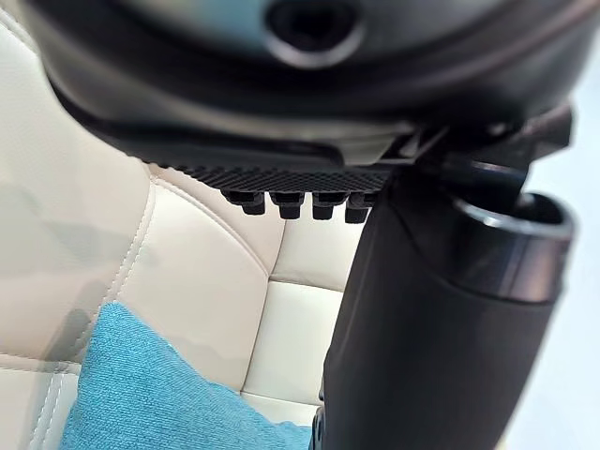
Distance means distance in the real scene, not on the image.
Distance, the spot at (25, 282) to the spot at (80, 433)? The 3D distance between the spot at (25, 282) and the spot at (80, 433) comes to 92 millimeters.
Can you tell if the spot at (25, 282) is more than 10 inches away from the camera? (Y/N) N.
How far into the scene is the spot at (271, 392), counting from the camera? Along the camera's viewing axis, the spot at (271, 392) is 386 millimeters out.
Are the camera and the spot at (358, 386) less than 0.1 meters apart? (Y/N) Y.
